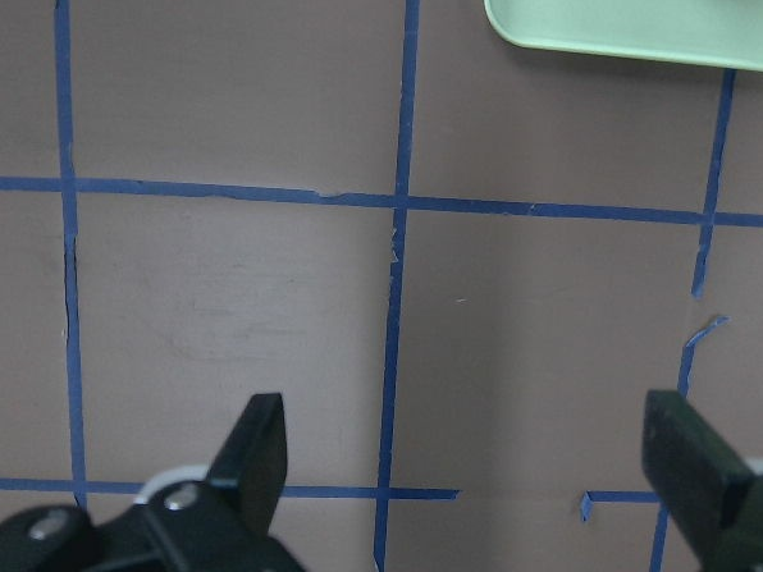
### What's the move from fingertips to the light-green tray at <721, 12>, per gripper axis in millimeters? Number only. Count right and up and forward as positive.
201, 161, 321

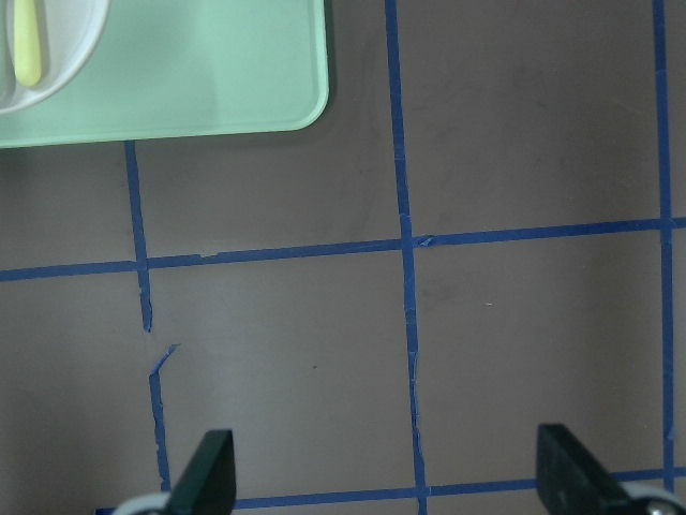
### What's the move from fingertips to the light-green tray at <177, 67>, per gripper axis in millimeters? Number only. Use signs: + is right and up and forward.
-163, 197, 300

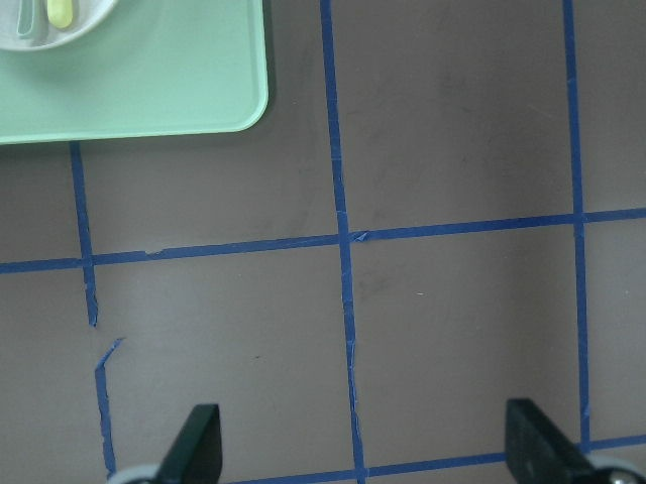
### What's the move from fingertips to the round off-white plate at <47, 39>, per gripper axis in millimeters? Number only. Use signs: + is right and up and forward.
-266, 215, 284

